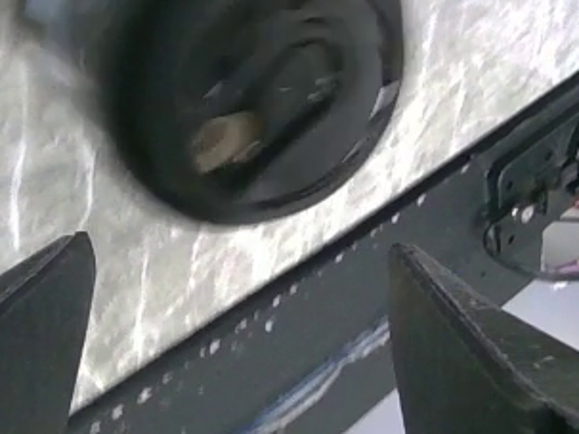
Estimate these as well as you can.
Input: Identify whichever of the spot at (285, 111) and the spot at (136, 215) lies farther from the camera.
Output: spot at (136, 215)
Input: Need the closer of the spot at (232, 369) and the spot at (201, 64) to the camera.
Output: spot at (201, 64)
Input: Could you figure out which of the spot at (107, 50) and the spot at (29, 10) is farther away?
Output: spot at (29, 10)
Input: How much distance separates the camera from the spot at (505, 102)? Use millimeters. Just the number.
Output: 436
Input: How far is the spot at (29, 10) from the spot at (505, 102)? Use millimeters. Just the number.
Output: 290
